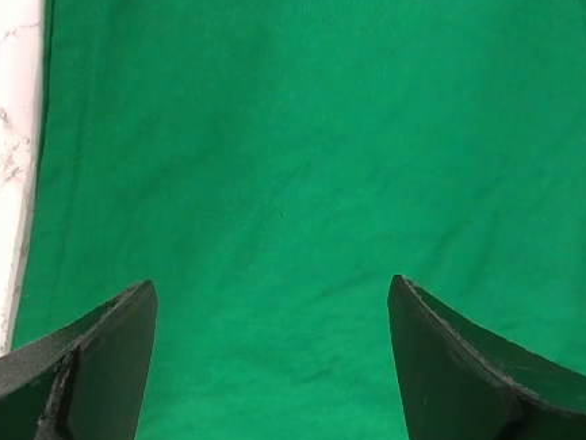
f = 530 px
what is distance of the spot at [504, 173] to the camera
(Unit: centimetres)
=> 38.9 cm.
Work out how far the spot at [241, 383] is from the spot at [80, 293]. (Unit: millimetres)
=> 116 mm.
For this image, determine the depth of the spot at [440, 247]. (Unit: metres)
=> 0.375 m.
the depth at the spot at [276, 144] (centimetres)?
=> 28.7 cm.
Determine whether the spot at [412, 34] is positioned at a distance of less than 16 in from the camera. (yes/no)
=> Yes.
